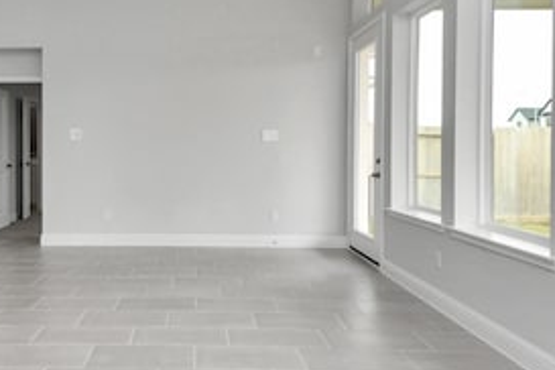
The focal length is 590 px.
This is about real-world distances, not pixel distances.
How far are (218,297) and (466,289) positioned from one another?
1.67 meters

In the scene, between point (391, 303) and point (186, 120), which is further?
point (186, 120)

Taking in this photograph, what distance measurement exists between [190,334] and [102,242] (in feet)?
10.9

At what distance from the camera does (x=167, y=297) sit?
425cm

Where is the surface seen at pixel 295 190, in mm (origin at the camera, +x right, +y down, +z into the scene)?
(167, 47, 6704)

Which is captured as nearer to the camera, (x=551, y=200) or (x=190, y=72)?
(x=551, y=200)

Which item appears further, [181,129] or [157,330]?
[181,129]

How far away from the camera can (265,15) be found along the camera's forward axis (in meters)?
6.57

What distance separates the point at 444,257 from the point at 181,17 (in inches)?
154

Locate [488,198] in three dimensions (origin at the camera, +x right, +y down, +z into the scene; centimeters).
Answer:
(134, 8, 404)

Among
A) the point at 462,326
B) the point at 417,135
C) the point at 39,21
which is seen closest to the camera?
the point at 462,326

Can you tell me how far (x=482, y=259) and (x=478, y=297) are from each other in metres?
0.23

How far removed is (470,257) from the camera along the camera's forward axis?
12.6ft

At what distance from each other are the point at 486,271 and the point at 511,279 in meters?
0.27

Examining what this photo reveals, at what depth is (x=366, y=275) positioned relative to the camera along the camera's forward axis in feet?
17.5

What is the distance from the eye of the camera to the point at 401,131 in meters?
5.25

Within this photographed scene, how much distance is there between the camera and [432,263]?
443cm

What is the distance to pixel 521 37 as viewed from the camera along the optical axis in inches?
142

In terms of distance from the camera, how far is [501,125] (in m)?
3.87

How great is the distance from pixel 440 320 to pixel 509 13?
197cm

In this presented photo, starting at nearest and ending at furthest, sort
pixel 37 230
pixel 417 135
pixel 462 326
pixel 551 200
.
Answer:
1. pixel 551 200
2. pixel 462 326
3. pixel 417 135
4. pixel 37 230

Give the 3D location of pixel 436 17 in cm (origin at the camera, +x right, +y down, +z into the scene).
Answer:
(123, -134, 483)

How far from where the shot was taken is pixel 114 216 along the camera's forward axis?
6.44 metres
